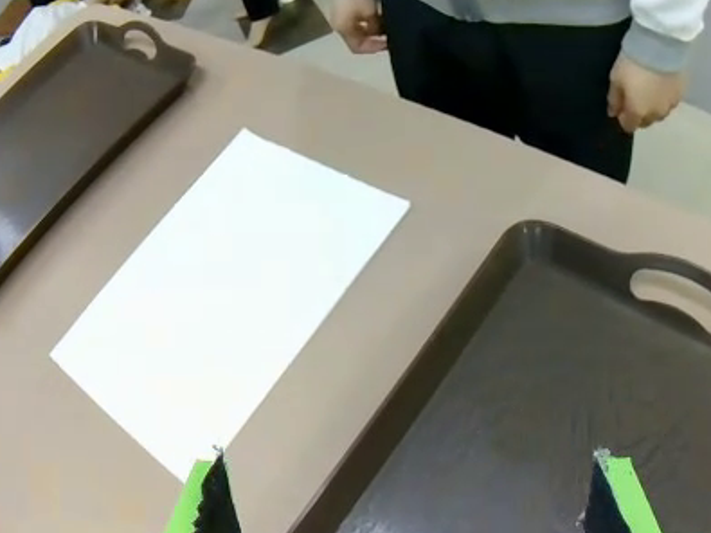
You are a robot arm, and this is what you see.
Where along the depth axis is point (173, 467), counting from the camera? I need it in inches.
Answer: about 18.9 inches
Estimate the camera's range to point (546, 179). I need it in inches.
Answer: about 21.3 inches
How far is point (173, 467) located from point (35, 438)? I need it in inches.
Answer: about 6.1 inches
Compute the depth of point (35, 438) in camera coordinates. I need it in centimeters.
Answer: about 52.4 centimeters
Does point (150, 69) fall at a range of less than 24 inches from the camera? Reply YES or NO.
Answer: NO
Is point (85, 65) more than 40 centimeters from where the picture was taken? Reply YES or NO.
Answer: YES
